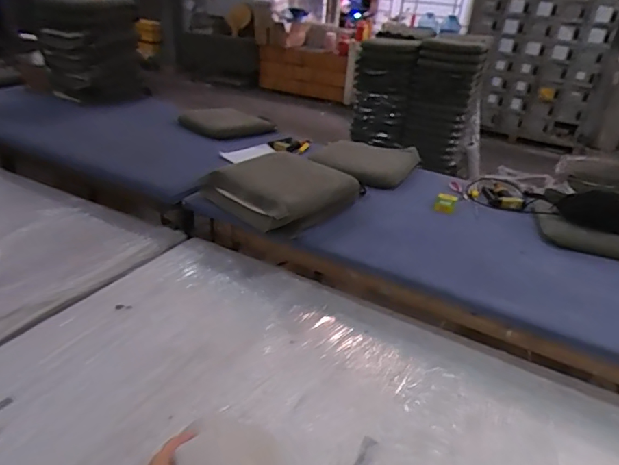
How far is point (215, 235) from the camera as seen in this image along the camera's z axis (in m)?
1.784

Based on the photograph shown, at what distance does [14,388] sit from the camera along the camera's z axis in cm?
105.9

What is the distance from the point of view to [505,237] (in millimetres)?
1567

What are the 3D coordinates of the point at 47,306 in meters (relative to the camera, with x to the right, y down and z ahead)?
(-0.751, 0.212, 1.319)

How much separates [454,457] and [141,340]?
2.696 feet

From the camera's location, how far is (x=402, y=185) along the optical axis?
1.984 m

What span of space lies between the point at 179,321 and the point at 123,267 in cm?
34.3

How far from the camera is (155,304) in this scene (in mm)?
1361

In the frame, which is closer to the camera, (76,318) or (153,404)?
(153,404)

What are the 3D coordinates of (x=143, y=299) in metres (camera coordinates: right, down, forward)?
(-0.499, 0.202, 1.380)

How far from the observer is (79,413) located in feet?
3.376

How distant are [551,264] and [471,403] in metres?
0.588

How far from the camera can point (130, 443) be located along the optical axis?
1002 millimetres

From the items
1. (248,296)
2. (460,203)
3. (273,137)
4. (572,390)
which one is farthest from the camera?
(273,137)

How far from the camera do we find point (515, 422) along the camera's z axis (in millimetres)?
1080

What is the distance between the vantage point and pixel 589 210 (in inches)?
66.11

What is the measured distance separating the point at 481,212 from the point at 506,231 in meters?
0.197

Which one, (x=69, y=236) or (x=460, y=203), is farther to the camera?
(x=460, y=203)

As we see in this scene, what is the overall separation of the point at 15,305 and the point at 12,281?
0.110 m

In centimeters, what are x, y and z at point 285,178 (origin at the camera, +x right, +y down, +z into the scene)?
(-8.7, -19.9, 168.2)

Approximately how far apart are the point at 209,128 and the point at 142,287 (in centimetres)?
132.6

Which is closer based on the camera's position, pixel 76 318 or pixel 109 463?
pixel 109 463

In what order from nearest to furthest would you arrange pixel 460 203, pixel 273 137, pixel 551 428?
pixel 551 428 → pixel 460 203 → pixel 273 137
